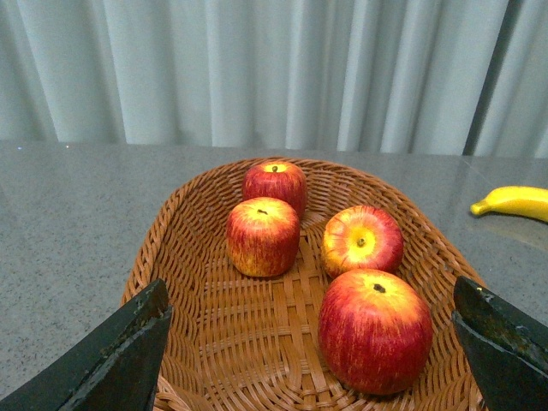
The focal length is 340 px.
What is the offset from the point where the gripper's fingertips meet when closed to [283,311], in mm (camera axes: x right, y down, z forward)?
(-1, 60, 176)

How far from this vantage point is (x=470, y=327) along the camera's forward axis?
87mm

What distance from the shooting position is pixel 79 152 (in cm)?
62.2

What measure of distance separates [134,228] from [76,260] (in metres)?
0.074

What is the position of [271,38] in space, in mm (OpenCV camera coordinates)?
(-5, -301, 593)

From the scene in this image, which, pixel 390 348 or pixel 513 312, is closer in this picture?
pixel 513 312

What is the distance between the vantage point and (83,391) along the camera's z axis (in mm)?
60

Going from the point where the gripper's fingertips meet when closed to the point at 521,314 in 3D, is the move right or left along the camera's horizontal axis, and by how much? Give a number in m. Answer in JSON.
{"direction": "right", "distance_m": 0.052}

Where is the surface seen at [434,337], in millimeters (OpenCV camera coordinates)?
(112, 89, 236)

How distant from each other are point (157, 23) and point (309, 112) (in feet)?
0.990

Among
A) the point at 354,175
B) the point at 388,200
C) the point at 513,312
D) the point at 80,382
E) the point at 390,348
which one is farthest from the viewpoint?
the point at 354,175

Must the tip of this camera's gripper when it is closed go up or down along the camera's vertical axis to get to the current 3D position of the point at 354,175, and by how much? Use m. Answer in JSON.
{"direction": "up", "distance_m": 0.062}

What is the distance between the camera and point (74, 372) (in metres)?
0.063

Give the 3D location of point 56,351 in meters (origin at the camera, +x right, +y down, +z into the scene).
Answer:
(-0.162, 0.105, 0.252)

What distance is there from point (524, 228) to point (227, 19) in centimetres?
52.5

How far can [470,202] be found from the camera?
1.591 feet

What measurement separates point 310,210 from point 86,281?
249mm

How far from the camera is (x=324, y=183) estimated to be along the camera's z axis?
40.7 cm

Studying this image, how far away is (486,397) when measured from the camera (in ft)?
0.274

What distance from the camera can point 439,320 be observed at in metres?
0.242

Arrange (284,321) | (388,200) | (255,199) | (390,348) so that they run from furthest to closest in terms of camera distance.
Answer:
1. (388,200)
2. (255,199)
3. (284,321)
4. (390,348)

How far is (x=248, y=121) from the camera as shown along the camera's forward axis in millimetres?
650

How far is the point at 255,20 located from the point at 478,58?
0.382 metres

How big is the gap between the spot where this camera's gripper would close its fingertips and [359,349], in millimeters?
113

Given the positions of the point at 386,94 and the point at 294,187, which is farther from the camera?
the point at 386,94

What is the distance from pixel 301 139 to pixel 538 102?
1.442ft

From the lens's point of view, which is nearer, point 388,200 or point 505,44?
point 388,200
